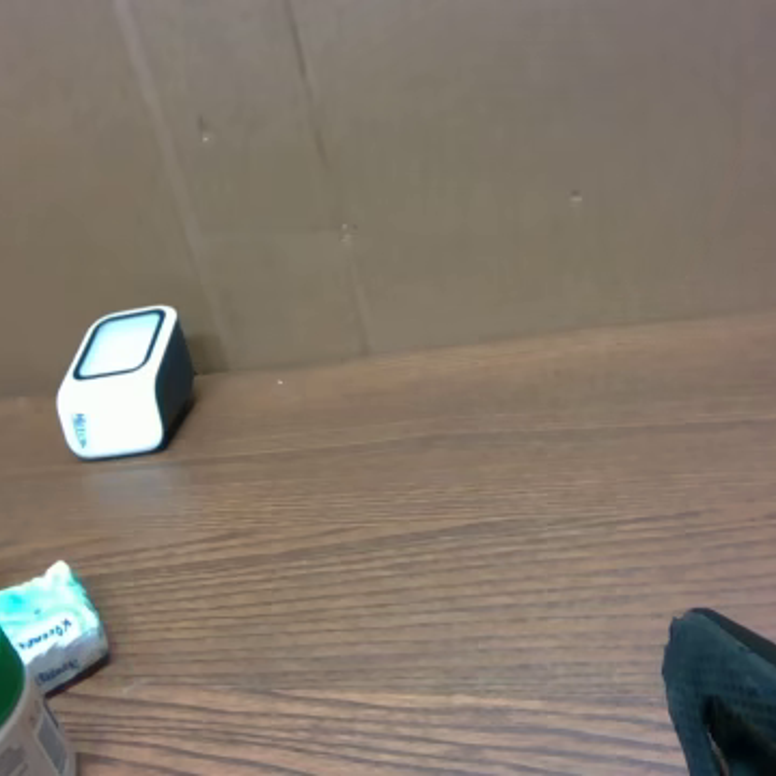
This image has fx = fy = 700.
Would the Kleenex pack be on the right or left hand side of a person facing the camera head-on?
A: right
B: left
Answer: A
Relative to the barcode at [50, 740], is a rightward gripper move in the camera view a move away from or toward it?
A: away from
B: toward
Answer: A
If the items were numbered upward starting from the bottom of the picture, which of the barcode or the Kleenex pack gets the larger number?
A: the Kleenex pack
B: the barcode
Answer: A
